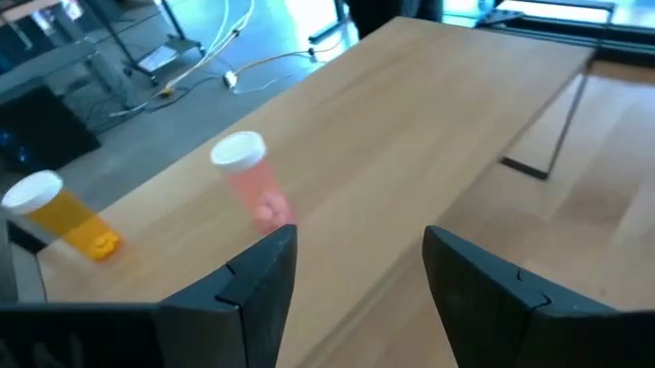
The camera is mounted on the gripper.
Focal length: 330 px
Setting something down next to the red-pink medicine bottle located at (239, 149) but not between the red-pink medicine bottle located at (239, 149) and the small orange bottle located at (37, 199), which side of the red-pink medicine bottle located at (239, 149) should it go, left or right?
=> Right
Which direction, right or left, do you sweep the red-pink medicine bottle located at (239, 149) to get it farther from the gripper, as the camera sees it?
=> Left
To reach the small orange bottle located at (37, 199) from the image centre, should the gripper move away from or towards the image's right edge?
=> Away from
